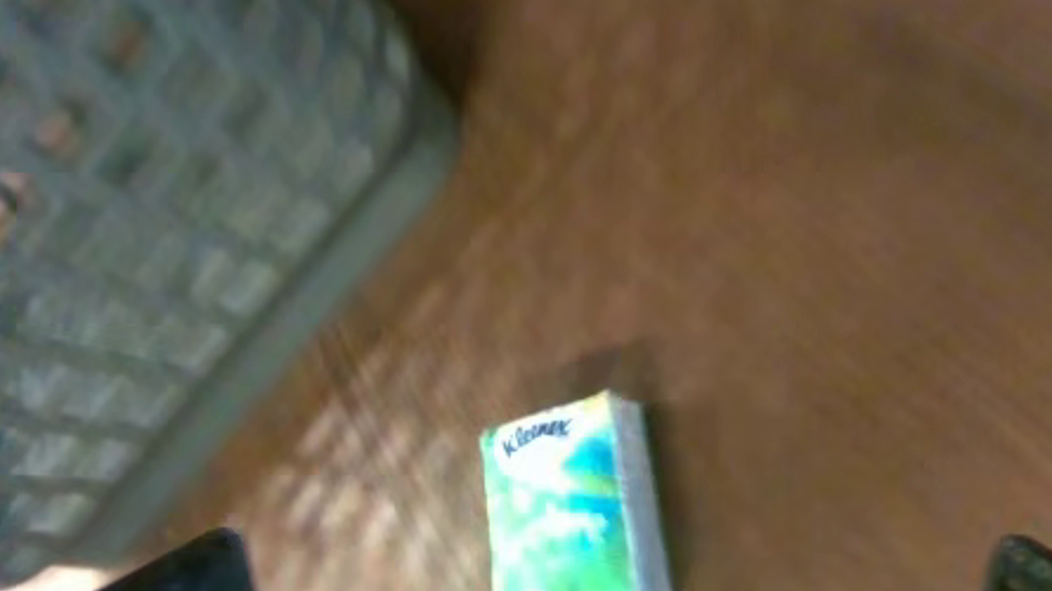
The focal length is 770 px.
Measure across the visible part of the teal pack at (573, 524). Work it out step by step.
Actual size ≈ 5.5 cm
Opposite edges: (490, 536), (656, 513)
Apparent size = sqrt((656 - 490)^2 + (536 - 513)^2) = 168 px
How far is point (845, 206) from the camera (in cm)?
25.6
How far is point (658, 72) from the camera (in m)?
0.323
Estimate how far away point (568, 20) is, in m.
0.366
